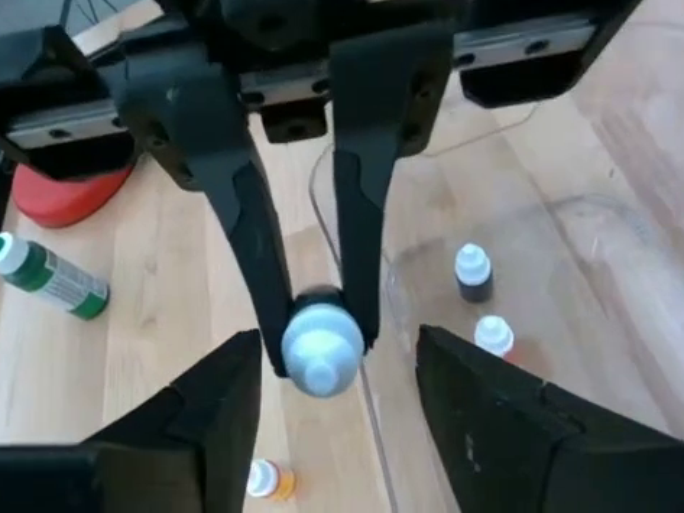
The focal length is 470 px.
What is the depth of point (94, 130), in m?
0.145
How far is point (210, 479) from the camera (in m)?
0.063
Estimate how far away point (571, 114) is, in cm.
29.4
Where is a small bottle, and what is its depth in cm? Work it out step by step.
Position in the image: (19, 259)
Edge pixels: (22, 289), (43, 248)
Span in pixels = sqrt((43 - 22)**2 + (289 - 248)**2) = 46 px
Physical span ~ 3.3 cm
Distance = focal length * physical span / span in pixels = 470 * 3.3 / 46 = 33.7 cm
